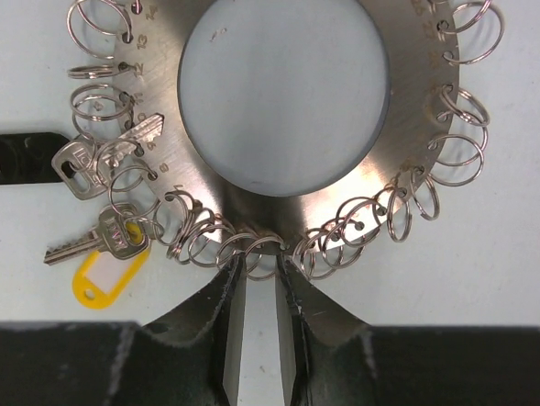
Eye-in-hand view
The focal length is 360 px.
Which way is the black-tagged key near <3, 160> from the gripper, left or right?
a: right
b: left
b: left
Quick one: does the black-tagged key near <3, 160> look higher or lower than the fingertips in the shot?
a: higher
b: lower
a: higher
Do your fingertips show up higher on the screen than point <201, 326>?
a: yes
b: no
a: yes
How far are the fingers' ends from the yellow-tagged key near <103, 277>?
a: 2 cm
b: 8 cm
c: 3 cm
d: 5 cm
b: 8 cm
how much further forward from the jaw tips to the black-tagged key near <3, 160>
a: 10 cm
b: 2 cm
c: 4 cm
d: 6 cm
c: 4 cm
